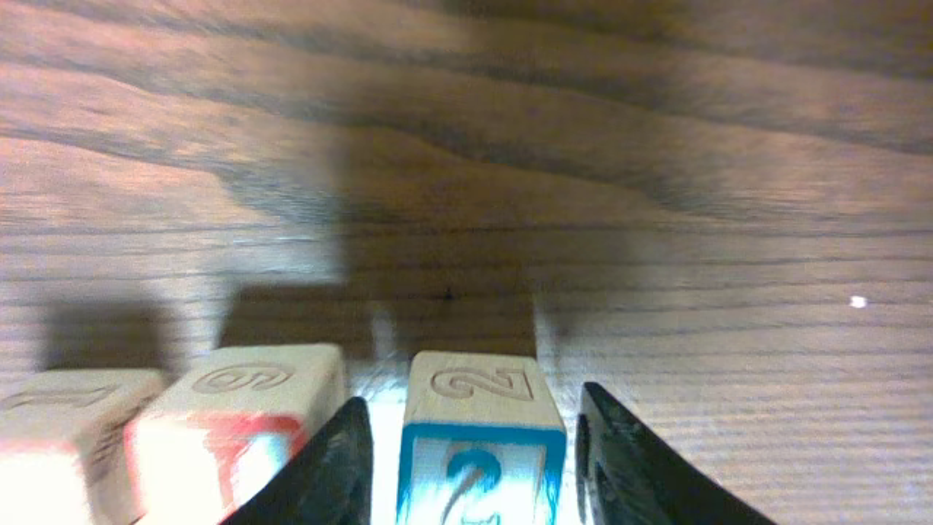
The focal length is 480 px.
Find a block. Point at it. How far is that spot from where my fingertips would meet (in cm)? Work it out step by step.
Where the fingertips would meet: pixel (460, 434), depth: about 9.5 cm
Block: pixel (484, 436), depth: about 8.3 cm
Forward = object depth - fingertip depth = 8.3 - 9.5 = -1.2 cm
Right of the fingertips: about 0.4 cm
Down from the fingertips: about -0.4 cm
Distance = sqrt(forward^2 + right^2 + down^2) = sqrt((-1.2)^2 + 0.4^2 + (-0.4)^2) = 1.3 cm
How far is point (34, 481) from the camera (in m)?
0.082
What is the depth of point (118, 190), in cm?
10.1
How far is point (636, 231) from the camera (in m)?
0.107
